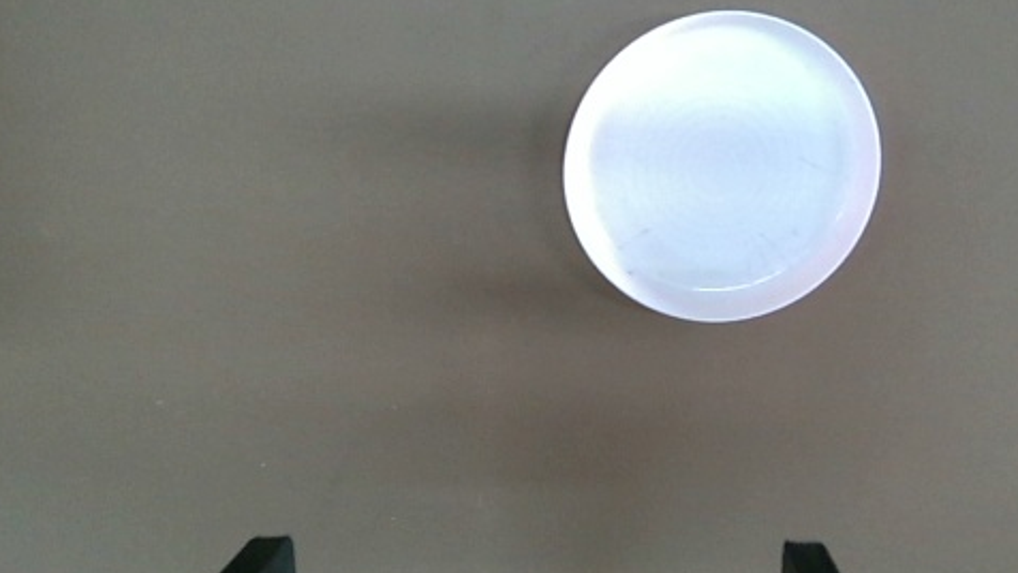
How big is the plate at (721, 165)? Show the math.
Real span ≈ 18.7 cm
Edges: (563, 166), (882, 166)
Span in the image = 882 − 563 = 319 px
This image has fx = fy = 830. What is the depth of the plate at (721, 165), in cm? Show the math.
Depth = focal length × real span ÷ span in the image = 830 × 18.7 ÷ 319 = 48.7 cm
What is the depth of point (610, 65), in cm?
46.1
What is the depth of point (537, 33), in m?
0.472
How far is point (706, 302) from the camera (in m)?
0.514
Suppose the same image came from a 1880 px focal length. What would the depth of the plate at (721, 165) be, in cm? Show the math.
Depth = focal length × real span ÷ span in the image = 1880 × 18.7 ÷ 319 = 110.2 cm
